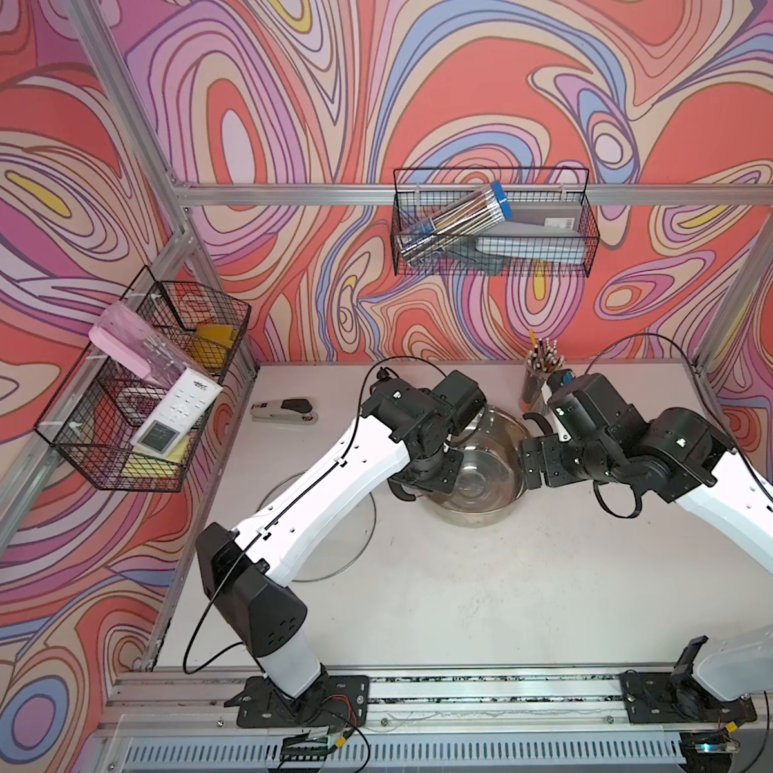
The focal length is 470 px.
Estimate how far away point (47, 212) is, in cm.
64.7
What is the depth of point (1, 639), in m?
0.576
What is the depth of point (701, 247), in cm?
102.7
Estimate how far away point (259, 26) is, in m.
0.734
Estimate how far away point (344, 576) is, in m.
0.889
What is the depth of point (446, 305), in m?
1.136
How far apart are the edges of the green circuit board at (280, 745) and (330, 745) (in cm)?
8.1
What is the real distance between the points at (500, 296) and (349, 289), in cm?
35.3
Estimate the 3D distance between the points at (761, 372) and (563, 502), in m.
0.525
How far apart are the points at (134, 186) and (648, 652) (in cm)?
120.1
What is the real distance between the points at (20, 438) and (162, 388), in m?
0.170
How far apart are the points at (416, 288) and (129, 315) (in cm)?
57.5
